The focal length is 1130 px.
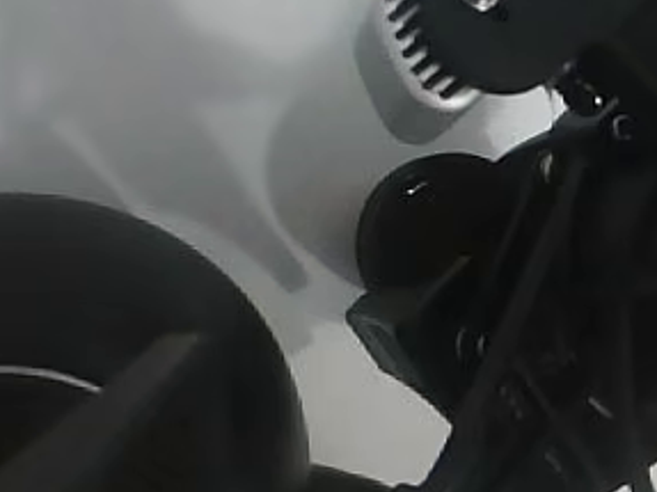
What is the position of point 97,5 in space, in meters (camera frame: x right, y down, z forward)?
(-0.060, -0.063, 0.304)

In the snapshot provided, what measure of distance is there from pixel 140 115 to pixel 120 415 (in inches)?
8.39

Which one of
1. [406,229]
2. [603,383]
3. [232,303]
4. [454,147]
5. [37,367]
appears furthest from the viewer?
[454,147]

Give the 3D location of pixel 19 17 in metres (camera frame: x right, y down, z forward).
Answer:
(-0.078, -0.059, 0.299)

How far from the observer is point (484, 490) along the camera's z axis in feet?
0.668

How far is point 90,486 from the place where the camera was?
9.1cm

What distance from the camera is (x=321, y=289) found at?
0.320 m

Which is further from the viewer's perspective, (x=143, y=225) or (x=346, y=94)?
(x=346, y=94)

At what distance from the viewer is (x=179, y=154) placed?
310 mm

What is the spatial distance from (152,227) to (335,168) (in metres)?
0.075

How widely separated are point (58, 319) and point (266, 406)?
48mm

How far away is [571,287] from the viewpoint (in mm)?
193

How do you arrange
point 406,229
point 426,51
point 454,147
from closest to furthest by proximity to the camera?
point 426,51 → point 406,229 → point 454,147

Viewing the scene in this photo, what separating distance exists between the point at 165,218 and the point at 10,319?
0.087 meters

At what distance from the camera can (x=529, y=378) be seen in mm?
194

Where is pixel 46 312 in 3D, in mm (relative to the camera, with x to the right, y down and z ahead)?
(-53, 12, 230)

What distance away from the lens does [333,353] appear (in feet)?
1.053

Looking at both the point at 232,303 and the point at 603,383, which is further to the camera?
the point at 232,303

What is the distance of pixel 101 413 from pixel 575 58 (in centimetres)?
9.9

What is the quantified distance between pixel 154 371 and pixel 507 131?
0.775ft

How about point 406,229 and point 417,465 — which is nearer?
point 406,229

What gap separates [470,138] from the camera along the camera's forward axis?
12.94 inches

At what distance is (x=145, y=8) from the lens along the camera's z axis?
30.7 centimetres
